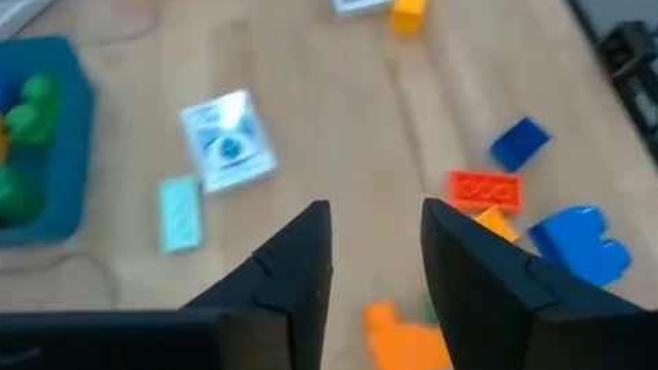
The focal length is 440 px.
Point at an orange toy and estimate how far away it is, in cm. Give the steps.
Pixel: (482, 189)
Edge pixels: (449, 190), (521, 192)
Span in pixels = √((521 − 449)² + (192 − 190)²) = 72 px
True span ≈ 6.4 cm
Distance from the camera = focal length × true span / span in pixels = 440 × 6.4 / 72 = 39.1 cm
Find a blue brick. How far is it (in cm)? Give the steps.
Pixel: (524, 138)
Edge pixels: (499, 163), (539, 124)
Span in pixels = √((539 − 499)² + (163 − 124)²) = 56 px
True span ≈ 5.4 cm
Distance from the camera = focal length × true span / span in pixels = 440 × 5.4 / 56 = 42.4 cm
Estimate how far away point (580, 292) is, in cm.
6.1
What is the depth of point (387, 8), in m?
0.505
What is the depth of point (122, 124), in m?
0.437
